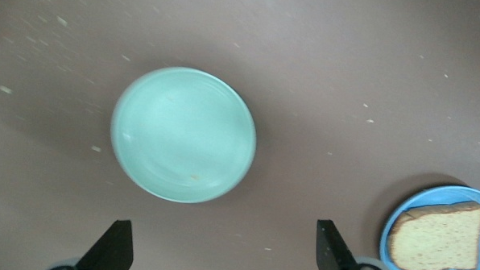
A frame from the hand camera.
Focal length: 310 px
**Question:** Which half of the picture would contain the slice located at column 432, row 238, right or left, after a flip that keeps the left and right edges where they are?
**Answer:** right

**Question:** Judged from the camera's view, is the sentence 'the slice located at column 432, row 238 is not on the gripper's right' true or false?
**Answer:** false

